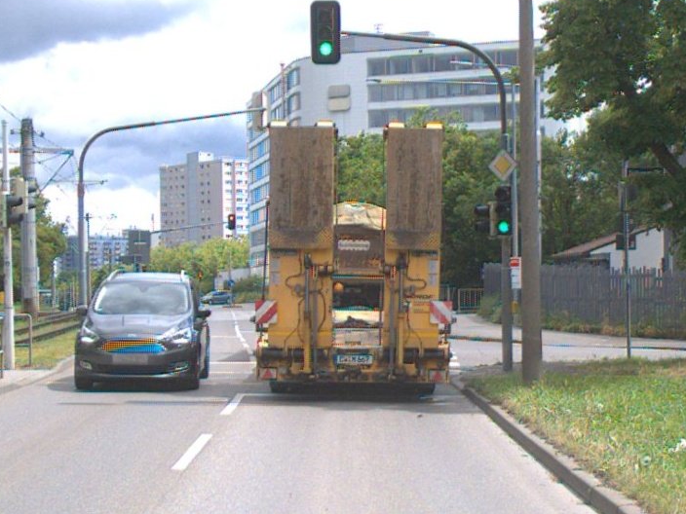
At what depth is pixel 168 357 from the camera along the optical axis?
22701 millimetres

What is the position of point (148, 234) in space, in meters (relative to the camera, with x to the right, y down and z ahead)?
(-9.08, -1.01, 73.75)

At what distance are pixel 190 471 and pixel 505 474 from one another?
8.46 feet

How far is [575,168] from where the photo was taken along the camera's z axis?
7313cm

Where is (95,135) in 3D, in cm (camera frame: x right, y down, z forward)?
(-669, -312, 4281)

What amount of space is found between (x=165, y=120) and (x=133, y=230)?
31.4m

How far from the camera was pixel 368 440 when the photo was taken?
51.4ft

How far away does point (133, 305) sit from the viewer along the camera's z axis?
25.1m

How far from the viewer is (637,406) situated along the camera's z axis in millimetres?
15865

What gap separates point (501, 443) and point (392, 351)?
15.7 feet

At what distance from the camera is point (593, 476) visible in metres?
11.8

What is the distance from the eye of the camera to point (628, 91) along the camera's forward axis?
25617 mm

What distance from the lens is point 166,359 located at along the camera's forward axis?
74.4ft

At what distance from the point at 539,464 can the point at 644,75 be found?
1341 centimetres

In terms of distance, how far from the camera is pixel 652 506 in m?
10.0

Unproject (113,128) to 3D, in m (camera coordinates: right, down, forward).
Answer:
(-6.19, -3.29, 42.68)
